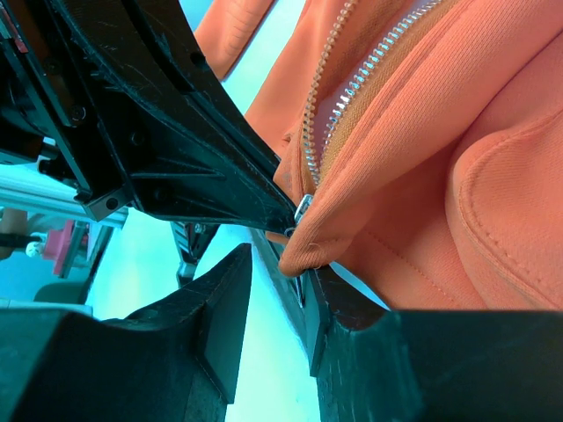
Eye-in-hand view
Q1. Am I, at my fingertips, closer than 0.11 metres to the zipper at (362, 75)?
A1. yep

